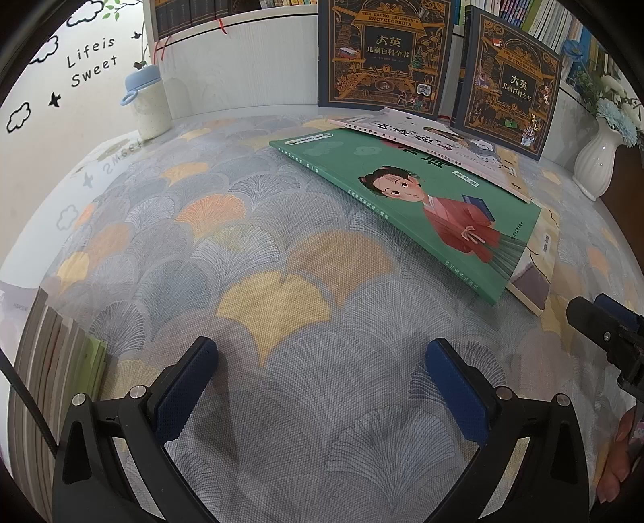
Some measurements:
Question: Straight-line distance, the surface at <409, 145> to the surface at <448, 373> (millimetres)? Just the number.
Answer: 212

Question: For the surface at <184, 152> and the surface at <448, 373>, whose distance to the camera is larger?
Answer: surface at <184, 152>

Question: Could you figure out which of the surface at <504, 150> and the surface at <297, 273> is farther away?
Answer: surface at <504, 150>

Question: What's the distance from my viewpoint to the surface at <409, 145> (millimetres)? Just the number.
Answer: 212

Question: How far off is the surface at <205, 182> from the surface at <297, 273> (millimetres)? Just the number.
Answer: 131

